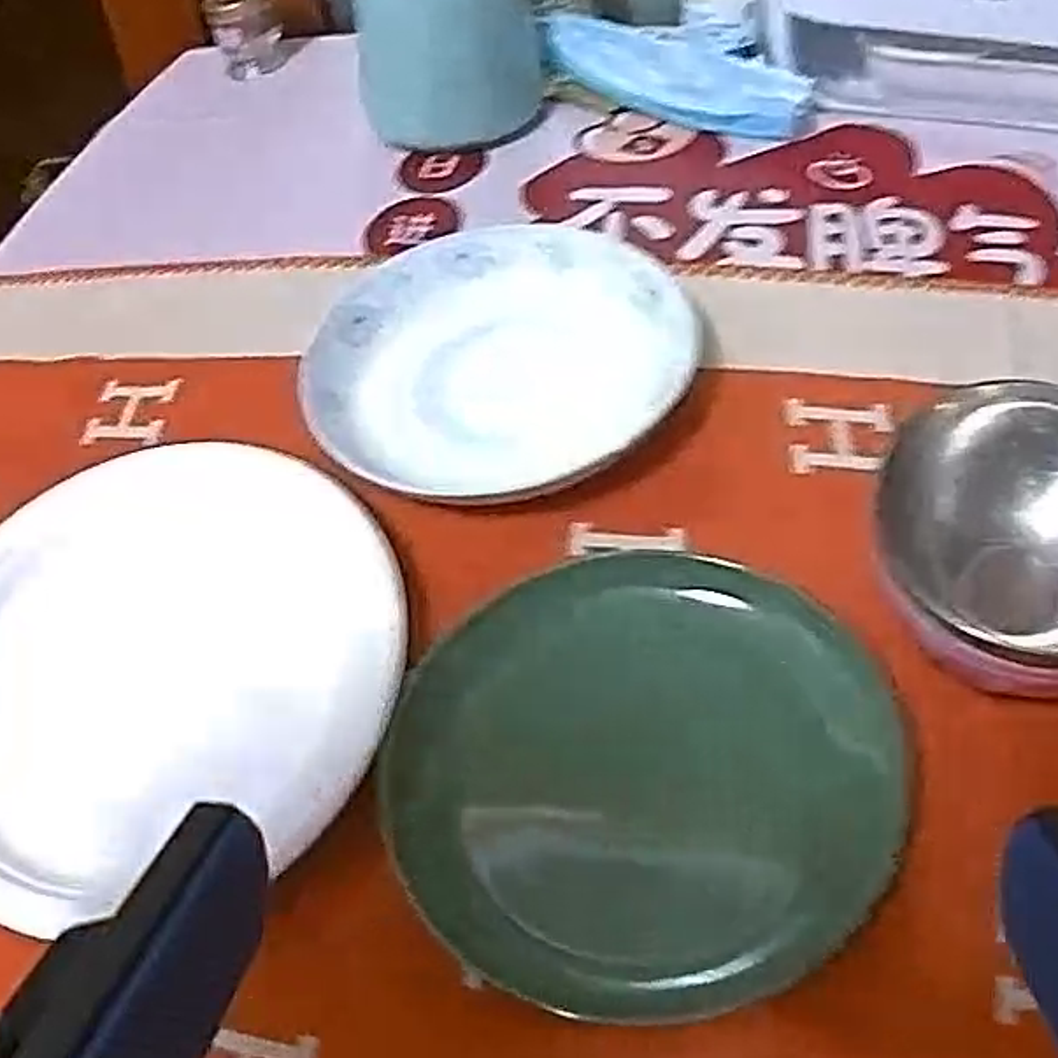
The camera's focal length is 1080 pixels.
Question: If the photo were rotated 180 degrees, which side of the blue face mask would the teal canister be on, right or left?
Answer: Right

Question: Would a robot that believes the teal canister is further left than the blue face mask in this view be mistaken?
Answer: No

